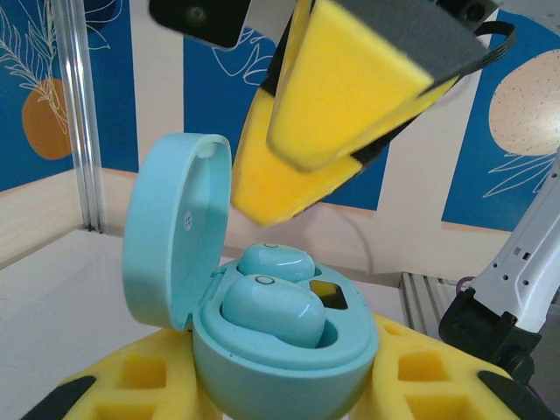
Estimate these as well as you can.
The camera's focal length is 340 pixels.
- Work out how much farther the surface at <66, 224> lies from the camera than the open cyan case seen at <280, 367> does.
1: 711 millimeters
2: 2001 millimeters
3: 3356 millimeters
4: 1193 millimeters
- 1
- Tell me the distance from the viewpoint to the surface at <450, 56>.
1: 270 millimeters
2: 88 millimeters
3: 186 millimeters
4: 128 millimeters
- 2
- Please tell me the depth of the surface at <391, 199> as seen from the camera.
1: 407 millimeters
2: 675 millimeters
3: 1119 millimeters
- 2
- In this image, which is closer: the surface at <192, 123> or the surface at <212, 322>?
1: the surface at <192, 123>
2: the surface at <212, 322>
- 2
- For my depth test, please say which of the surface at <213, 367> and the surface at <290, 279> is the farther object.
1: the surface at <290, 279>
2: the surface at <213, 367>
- 1
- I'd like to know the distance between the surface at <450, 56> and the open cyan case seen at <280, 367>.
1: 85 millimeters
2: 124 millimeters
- 1
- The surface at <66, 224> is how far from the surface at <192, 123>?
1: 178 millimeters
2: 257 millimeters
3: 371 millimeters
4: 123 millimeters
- 3
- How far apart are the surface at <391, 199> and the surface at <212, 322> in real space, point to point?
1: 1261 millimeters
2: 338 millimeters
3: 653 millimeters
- 3
